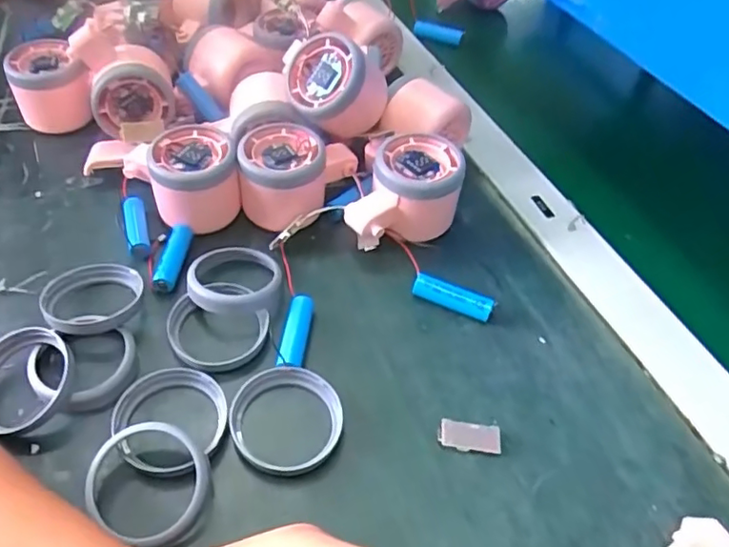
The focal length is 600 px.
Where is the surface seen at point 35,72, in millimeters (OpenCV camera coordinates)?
(-247, -151, 431)

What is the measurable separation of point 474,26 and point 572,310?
410 millimetres

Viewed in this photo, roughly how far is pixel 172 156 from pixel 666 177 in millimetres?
545

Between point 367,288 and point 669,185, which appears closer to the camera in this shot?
point 367,288

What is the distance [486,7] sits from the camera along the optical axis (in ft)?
2.156

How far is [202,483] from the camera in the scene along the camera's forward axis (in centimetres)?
28.7

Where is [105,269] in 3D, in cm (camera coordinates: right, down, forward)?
(-16.4, -0.3, 36.5)

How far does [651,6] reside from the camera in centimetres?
39.4

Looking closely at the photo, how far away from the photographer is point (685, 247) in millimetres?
683

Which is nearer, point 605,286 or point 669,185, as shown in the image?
point 605,286

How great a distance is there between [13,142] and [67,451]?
276mm

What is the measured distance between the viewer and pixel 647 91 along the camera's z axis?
651mm

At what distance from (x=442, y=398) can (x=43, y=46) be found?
1.318 ft

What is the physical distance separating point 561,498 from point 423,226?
0.186 meters

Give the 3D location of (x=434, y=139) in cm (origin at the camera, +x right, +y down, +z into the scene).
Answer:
(4.6, -9.0, 40.6)

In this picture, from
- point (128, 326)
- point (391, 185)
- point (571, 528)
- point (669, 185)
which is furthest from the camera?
point (669, 185)

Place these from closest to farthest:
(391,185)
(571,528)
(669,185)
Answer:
1. (571,528)
2. (391,185)
3. (669,185)

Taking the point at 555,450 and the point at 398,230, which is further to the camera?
the point at 398,230

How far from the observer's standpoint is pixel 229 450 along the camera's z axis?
0.992ft

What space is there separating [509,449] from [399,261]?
13.9cm

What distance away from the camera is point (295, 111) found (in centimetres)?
39.9

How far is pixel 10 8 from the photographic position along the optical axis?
1.977ft

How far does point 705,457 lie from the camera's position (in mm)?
326
